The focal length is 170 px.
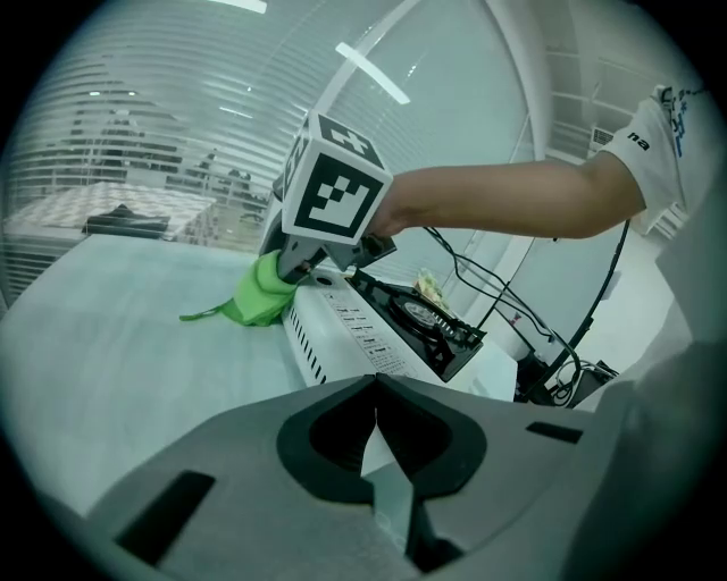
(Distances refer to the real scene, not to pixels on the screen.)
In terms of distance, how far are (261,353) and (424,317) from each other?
26.0cm

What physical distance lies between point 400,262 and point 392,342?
639 mm

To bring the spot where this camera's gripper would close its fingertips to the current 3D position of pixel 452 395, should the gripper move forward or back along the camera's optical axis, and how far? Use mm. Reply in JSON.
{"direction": "back", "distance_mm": 36}

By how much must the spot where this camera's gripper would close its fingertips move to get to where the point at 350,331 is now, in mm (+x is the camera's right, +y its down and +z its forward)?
(-27, -13, 53)

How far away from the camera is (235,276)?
0.281 meters

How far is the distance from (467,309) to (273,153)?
223.9 centimetres

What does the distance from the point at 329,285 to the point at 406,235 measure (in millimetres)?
558

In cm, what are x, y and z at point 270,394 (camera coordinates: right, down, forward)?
(-10.2, 10.8, 14.6)

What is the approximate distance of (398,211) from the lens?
0.148 metres

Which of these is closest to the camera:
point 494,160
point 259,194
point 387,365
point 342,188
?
point 342,188

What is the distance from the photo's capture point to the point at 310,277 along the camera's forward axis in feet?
0.758

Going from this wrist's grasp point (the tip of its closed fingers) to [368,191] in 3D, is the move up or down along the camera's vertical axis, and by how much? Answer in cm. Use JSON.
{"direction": "up", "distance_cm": 12.4}

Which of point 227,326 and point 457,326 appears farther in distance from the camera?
point 457,326

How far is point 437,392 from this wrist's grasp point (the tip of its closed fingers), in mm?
41

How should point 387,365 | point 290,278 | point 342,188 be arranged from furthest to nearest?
1. point 290,278
2. point 387,365
3. point 342,188

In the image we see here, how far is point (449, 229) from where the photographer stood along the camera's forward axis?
2.814ft

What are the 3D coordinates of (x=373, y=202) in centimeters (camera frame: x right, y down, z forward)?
(0.2, -6.6, 12.1)

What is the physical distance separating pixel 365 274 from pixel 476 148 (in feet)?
2.946

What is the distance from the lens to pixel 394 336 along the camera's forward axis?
18.9 cm

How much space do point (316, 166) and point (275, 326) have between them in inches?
8.66

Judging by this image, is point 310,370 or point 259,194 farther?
point 259,194

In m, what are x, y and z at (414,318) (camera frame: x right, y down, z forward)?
(0.071, 0.046, 0.268)

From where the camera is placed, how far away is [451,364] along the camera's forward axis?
190mm

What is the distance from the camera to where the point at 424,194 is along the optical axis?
0.442 ft

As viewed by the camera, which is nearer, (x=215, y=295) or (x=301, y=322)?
(x=301, y=322)

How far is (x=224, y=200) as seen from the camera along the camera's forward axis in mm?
299

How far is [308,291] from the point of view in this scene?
20.1cm
